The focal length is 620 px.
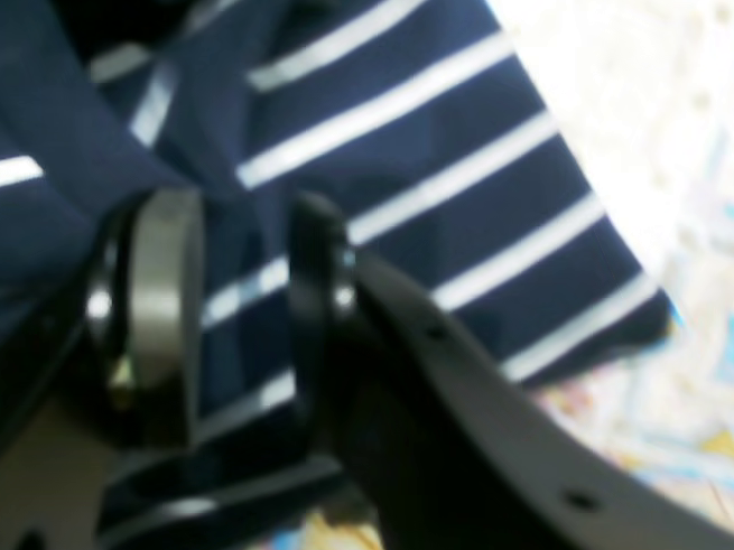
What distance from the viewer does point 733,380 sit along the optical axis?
0.828ft

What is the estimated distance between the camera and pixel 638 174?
24.1 centimetres

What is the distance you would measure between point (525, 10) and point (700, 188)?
0.294 ft

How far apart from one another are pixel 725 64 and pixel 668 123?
0.102 ft

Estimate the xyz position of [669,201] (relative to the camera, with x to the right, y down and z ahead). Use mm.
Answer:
(104, -26, 244)

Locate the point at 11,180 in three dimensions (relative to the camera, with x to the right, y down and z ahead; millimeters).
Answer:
(-103, -28, 161)

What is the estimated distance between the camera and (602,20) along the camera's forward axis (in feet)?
0.775

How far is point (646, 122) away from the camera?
0.792 feet

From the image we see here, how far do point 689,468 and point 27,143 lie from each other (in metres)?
0.251

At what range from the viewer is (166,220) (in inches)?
3.68

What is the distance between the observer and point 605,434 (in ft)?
0.782

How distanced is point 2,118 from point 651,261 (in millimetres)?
223

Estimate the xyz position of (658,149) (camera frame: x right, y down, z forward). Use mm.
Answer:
(100, -45, 243)

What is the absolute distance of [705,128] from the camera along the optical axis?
248mm

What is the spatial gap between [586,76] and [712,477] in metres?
0.150

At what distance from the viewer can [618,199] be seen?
0.238 metres

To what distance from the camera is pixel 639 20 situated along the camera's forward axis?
9.45 inches
